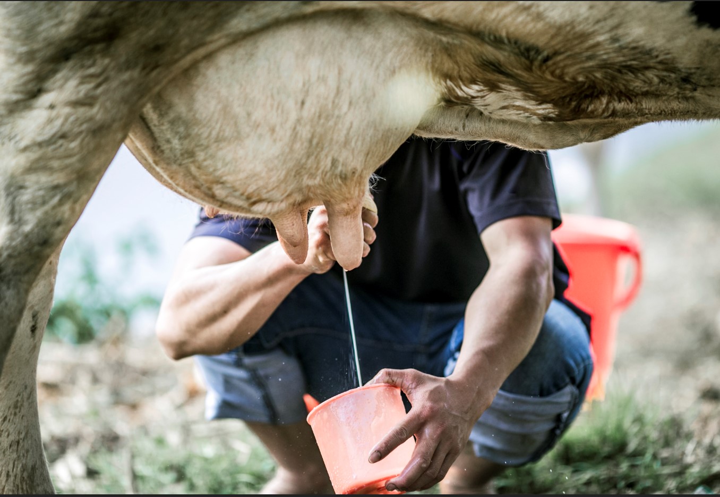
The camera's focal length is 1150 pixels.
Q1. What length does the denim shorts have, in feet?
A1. 1.8 feet

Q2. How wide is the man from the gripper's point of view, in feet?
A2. 1.5 feet

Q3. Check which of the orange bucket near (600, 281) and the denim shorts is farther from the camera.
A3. the orange bucket

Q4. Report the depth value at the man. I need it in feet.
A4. 5.4 feet

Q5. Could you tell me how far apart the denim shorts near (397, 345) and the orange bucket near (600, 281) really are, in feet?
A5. 1.9 feet

